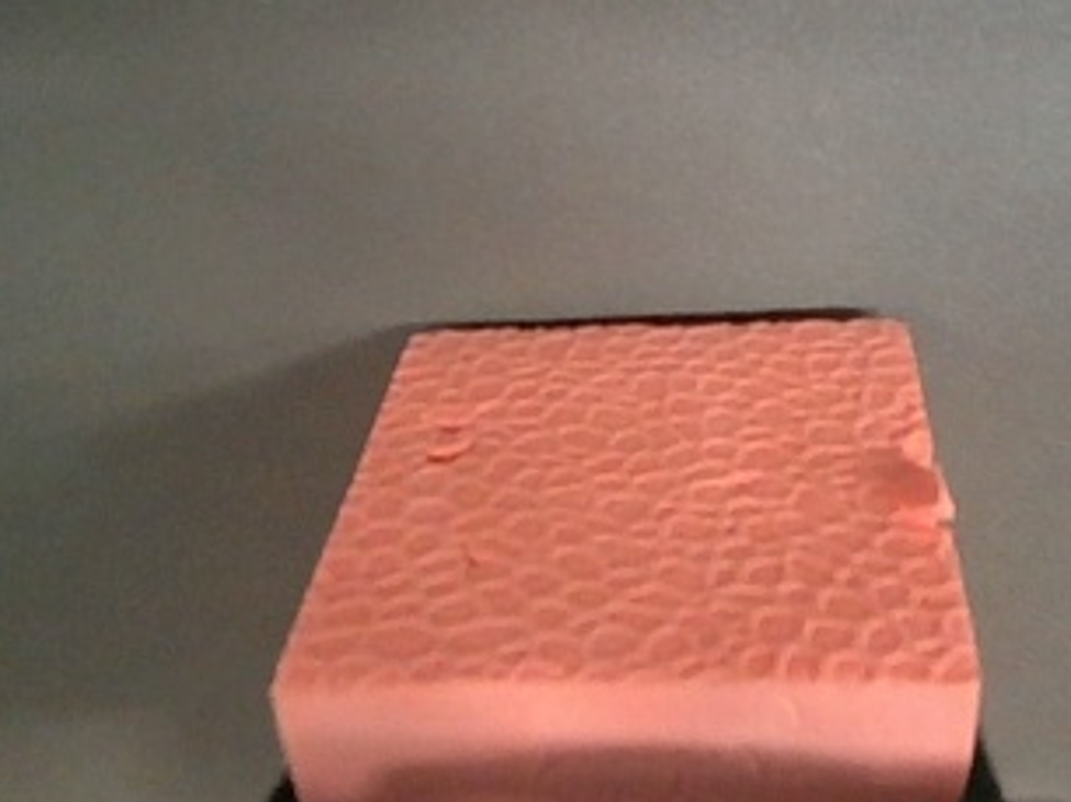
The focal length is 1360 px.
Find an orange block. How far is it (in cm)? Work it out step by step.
Location: (631, 674)
Endpoints: (274, 689), (978, 689)
Apparent span = 978 - 274 = 704 px
True span ≈ 5.7 cm
Distance from the camera = focal length × true span / apparent span = 1360 × 5.7 / 704 = 11.0 cm
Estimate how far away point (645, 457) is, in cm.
13.7
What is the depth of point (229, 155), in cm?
15.8
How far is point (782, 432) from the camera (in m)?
0.14
